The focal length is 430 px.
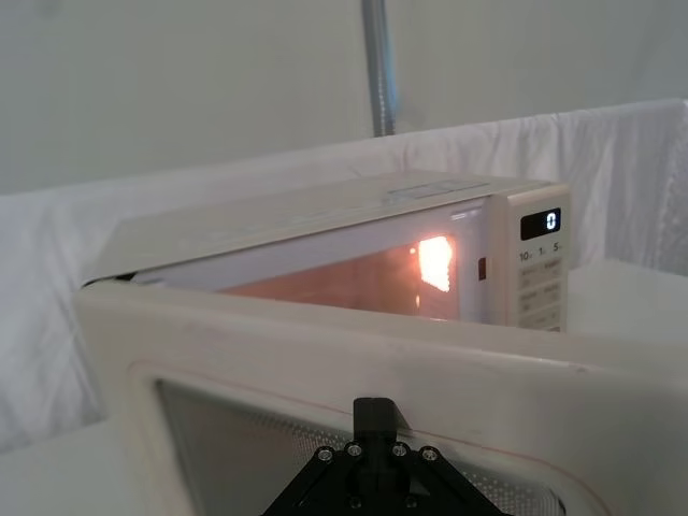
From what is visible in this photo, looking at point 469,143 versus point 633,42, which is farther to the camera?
point 633,42

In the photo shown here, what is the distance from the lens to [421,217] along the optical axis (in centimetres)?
37.6

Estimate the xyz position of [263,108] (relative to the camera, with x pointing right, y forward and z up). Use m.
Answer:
(-0.172, 0.878, 0.313)

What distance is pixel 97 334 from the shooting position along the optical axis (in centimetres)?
25.9

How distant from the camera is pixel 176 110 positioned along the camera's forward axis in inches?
32.34

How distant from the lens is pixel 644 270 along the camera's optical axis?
82.9 cm

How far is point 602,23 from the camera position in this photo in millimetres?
1130

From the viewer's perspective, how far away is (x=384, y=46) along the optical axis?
929 mm

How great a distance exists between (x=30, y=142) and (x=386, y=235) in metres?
0.732

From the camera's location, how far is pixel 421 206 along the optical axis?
382 millimetres

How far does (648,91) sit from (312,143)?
105.4 cm

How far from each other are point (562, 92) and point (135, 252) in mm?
1186

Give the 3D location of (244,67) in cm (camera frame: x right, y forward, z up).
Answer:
(-20.6, 84.9, 38.5)

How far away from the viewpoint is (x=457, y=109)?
1044 mm

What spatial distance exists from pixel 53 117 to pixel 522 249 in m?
0.810

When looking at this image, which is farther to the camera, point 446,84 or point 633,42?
point 633,42

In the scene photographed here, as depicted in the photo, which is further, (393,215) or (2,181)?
(2,181)

